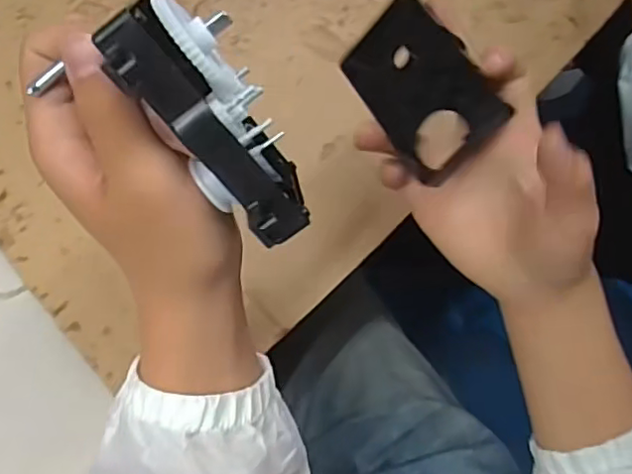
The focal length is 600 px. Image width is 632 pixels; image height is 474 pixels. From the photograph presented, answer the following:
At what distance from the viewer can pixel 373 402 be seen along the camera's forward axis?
514 mm

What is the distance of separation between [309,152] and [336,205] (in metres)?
0.047

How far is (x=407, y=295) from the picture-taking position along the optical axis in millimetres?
721

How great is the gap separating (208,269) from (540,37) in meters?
0.383

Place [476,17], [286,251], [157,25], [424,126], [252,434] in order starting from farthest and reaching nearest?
[476,17] → [286,251] → [424,126] → [252,434] → [157,25]

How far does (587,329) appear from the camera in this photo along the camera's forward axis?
1.108 ft

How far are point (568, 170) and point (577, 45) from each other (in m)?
0.285

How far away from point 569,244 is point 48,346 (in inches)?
12.35

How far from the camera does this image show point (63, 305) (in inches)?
15.58

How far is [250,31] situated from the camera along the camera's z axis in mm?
487

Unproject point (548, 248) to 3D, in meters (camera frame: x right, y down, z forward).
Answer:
(0.119, 0.005, 0.299)

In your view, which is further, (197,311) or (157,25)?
(197,311)

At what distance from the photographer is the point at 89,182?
229mm

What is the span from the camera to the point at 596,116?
25.89 inches

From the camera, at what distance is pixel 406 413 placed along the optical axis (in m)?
0.510

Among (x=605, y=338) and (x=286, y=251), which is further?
(x=286, y=251)

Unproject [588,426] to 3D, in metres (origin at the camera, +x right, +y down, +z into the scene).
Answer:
(0.158, 0.109, 0.344)

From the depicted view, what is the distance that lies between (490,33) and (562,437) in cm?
31.8

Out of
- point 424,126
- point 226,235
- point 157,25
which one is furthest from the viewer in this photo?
point 424,126

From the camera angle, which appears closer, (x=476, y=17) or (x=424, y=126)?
(x=424, y=126)

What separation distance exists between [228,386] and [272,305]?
0.115m

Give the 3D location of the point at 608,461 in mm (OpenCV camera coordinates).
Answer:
(168, 128, 343)

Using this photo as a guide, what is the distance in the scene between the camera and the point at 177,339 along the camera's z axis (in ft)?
0.867
